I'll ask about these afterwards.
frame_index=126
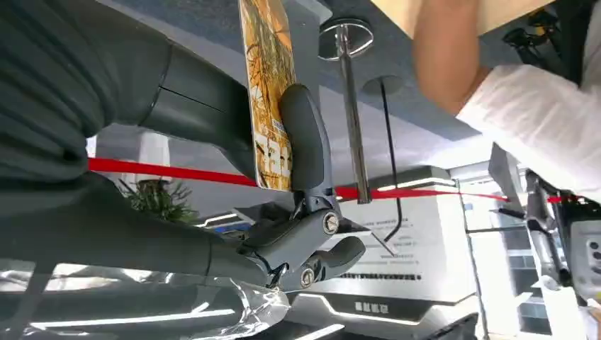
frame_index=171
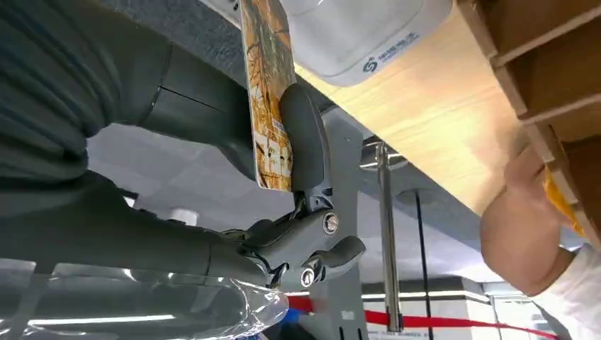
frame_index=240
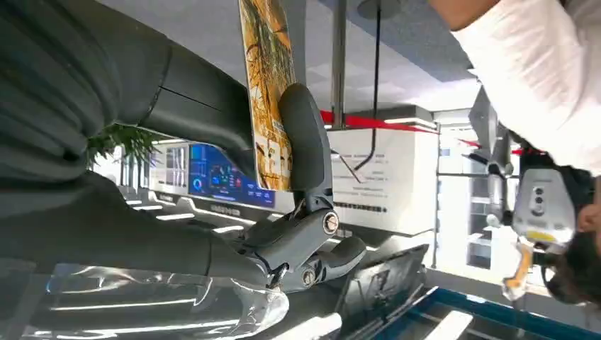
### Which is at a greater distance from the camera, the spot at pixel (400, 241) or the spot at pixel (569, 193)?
The spot at pixel (400, 241), it's more distant.

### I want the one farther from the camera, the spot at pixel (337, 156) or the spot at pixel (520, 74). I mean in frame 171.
Looks like the spot at pixel (337, 156).

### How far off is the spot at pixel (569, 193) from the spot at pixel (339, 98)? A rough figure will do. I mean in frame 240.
roughly 1.1 m

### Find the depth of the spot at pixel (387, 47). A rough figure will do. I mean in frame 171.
The depth is 0.2 m.

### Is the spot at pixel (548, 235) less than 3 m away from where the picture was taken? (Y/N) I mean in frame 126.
Y

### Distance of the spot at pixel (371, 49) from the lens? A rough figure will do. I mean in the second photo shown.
The camera is 0.2 m from the spot at pixel (371, 49).

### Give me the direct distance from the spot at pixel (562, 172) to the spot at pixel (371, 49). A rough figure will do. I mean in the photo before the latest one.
Looks like 0.1 m.

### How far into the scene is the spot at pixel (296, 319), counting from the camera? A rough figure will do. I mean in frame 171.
About 1.1 m from the camera.

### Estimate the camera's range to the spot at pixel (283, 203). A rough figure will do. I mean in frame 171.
2.7 m from the camera.

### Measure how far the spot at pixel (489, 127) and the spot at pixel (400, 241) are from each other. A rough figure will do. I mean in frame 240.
Around 2.8 m.

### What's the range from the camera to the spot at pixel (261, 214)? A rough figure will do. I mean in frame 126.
That's 1.2 m.

